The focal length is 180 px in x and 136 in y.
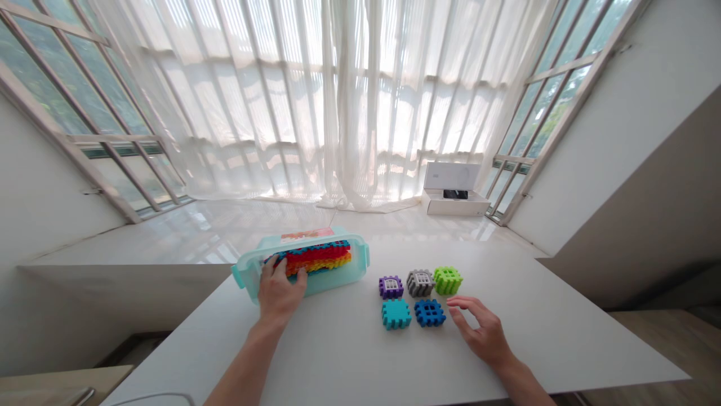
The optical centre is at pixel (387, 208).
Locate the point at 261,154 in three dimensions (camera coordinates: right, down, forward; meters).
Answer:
(-0.688, -0.390, 0.971)

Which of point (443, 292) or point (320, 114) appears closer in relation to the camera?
point (443, 292)

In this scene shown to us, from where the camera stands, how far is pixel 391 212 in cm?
107.8

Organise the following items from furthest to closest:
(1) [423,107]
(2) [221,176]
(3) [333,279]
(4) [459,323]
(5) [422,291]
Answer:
(2) [221,176] > (1) [423,107] > (3) [333,279] > (5) [422,291] > (4) [459,323]

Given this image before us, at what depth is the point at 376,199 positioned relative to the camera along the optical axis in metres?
1.167

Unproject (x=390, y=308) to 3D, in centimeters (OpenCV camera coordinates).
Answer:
(0.7, 26.9, 35.9)

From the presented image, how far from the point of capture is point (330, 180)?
105.6 cm

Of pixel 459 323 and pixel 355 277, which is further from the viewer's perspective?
pixel 355 277

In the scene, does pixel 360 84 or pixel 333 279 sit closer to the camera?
pixel 333 279

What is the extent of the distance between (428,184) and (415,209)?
231 millimetres

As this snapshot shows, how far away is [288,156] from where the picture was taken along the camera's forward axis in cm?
100.7

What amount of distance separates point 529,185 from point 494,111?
54.3 cm

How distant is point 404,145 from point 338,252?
32.74 inches

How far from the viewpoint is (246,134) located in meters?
0.913

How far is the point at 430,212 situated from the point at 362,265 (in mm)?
678

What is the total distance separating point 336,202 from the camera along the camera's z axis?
1038 mm

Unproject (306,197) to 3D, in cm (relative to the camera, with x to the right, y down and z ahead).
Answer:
(-51.5, -9.2, 112.6)

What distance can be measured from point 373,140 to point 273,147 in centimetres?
55.5

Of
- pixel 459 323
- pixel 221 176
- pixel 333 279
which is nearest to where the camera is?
pixel 459 323

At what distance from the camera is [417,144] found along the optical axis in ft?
3.293

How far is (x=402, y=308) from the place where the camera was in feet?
1.180

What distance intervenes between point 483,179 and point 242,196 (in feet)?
4.923

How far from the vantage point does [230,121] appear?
0.865 meters
